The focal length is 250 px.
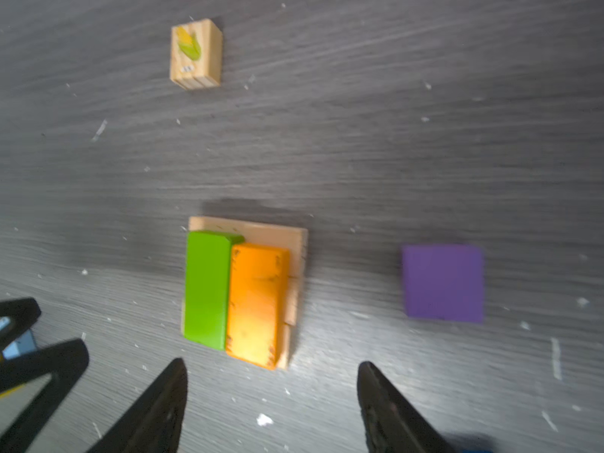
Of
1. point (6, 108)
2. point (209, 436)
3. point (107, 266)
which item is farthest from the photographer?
point (6, 108)

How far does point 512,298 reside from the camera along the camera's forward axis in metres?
0.126

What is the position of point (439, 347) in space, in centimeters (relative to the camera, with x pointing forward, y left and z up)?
(13.4, -6.7, -5.6)

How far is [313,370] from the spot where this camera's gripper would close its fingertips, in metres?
0.069

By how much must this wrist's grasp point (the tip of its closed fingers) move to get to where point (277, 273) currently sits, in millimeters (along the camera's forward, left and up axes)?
(34, 1, 29)

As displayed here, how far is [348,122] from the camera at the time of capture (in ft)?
0.464

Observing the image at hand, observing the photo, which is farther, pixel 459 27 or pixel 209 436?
pixel 209 436

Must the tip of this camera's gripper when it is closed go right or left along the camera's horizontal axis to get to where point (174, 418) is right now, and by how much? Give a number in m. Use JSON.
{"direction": "left", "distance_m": 0.029}

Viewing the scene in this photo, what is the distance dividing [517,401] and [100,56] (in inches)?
13.27

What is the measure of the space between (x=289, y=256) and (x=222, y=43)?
13.5 centimetres

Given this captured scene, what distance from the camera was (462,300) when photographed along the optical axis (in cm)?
11.7

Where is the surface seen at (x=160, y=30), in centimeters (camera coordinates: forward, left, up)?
(17.2, 10.2, 13.2)

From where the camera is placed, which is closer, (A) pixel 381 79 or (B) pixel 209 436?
(A) pixel 381 79

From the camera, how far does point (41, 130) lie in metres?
0.215

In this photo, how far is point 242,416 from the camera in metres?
0.168

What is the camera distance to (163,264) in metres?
0.181

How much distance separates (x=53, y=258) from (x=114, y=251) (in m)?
0.087

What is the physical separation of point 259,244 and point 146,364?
0.481 feet

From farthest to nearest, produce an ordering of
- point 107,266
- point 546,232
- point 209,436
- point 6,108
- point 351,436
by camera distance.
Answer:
point 6,108, point 107,266, point 209,436, point 351,436, point 546,232

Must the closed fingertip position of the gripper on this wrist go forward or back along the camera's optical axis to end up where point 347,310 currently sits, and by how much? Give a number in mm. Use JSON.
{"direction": "forward", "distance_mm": 53}

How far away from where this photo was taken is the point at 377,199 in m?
0.139

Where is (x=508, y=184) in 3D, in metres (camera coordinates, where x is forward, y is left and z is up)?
(0.125, -0.090, 0.018)

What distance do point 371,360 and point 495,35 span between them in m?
0.156

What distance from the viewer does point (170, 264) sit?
0.588 feet

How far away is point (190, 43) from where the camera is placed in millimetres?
149

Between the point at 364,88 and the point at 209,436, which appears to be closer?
the point at 364,88
